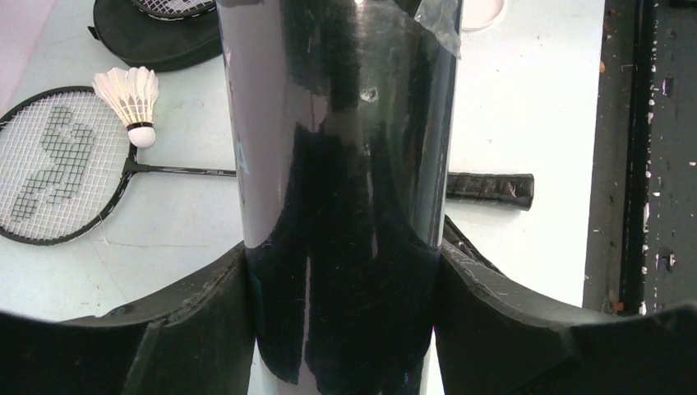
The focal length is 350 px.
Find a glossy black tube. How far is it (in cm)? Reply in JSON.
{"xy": [339, 70], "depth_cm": 7.3}
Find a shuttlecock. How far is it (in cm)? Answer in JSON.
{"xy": [126, 88], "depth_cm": 37.8}
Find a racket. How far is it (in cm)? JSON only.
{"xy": [68, 164], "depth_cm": 42.0}
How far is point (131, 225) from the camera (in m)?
0.385
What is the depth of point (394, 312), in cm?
9.8
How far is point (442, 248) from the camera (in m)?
0.121
